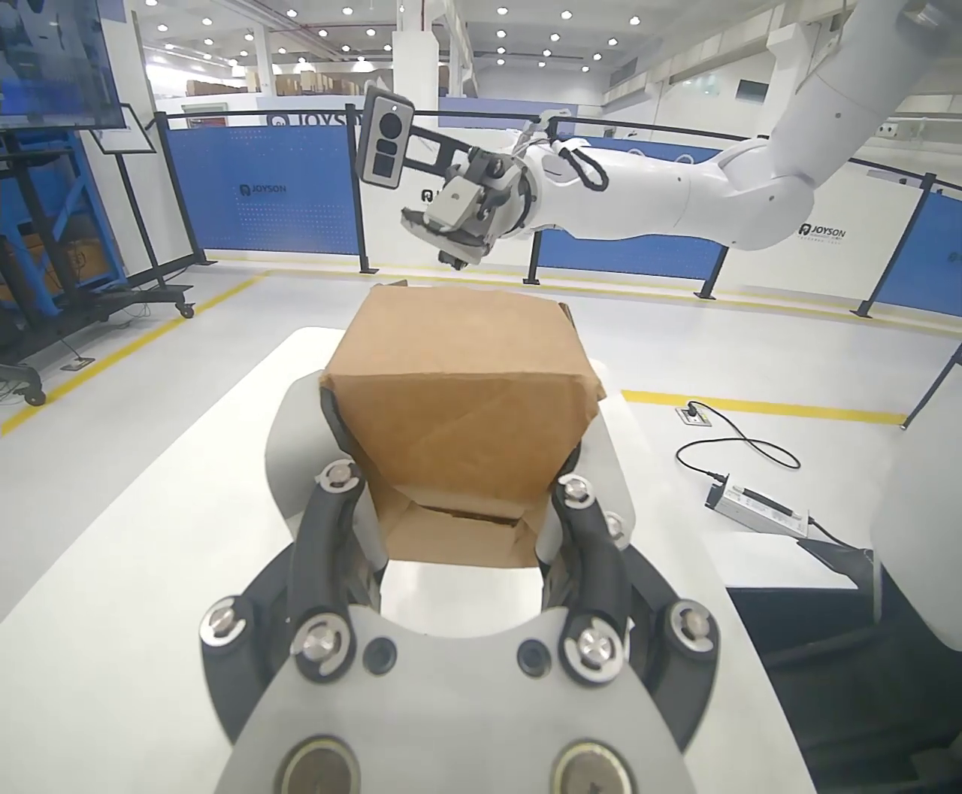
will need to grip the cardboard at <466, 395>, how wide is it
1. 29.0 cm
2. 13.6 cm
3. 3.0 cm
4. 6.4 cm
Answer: 4.
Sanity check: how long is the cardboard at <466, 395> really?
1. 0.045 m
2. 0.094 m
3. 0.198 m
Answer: 2.
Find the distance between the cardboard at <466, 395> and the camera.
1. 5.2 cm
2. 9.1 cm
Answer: 2.
